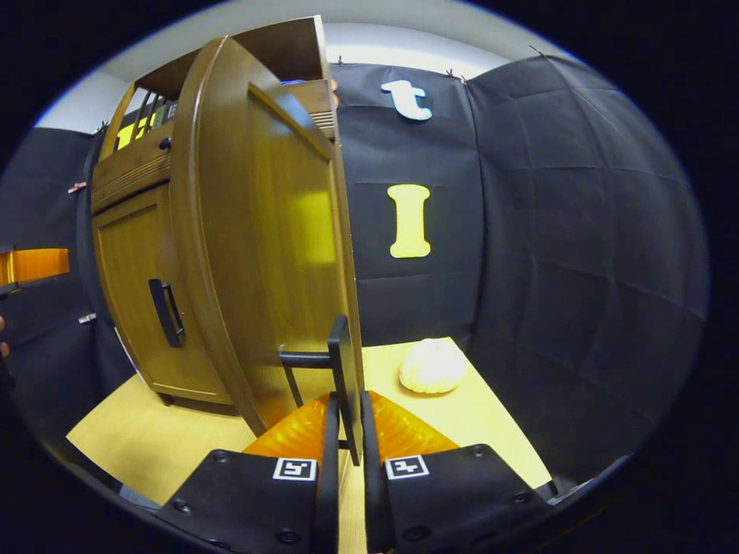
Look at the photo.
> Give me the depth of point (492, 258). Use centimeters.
approx. 95.5 cm
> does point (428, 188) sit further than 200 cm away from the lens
no
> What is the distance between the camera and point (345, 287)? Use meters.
approx. 0.353 m
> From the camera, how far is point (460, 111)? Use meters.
approx. 0.833 m
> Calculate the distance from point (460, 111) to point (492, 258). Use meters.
approx. 0.777 m
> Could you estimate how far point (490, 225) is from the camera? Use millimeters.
approx. 937 mm
